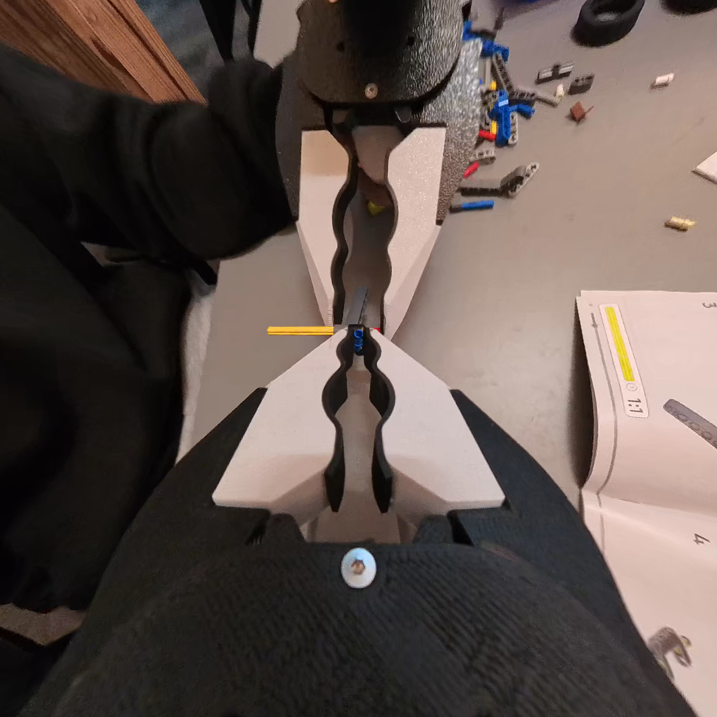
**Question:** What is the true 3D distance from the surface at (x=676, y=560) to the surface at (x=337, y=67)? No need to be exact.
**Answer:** Approximately 29 cm.

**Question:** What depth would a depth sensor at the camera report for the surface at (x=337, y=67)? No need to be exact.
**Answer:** Approximately 13 cm.

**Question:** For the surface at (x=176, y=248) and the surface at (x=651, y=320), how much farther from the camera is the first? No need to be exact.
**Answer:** Approximately 15 cm.

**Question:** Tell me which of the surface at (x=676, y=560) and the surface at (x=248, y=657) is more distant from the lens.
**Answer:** The surface at (x=676, y=560).

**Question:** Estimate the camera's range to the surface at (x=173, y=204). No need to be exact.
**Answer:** Approximately 28 cm.

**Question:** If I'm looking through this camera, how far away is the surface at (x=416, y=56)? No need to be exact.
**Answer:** Approximately 13 cm.

